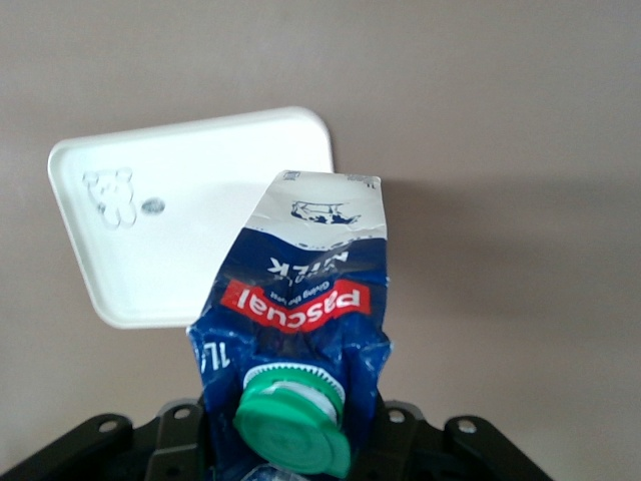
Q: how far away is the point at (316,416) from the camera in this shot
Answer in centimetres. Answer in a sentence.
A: I'd estimate 9.8 cm.
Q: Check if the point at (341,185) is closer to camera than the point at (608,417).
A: yes
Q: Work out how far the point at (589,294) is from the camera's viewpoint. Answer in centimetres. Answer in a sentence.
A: That's 38.6 cm.
